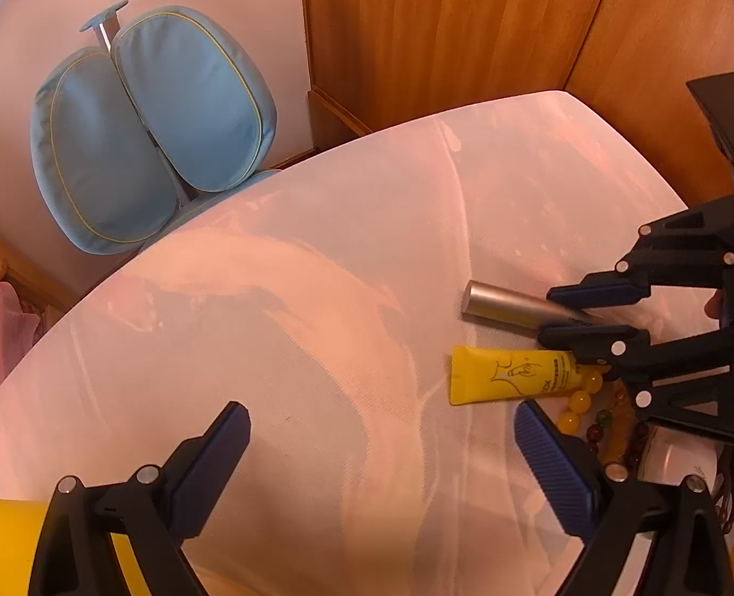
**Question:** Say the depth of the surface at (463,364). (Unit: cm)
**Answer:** Around 14.8 centimetres.

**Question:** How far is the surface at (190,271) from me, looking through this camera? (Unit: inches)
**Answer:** Around 7.1 inches.

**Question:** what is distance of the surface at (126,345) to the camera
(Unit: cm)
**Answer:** Around 16.0 centimetres.

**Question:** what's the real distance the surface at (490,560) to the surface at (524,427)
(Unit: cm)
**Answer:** Around 8.7 centimetres.

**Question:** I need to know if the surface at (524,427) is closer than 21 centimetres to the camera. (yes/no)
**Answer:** Yes.

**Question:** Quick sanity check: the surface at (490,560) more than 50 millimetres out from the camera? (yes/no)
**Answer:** Yes.

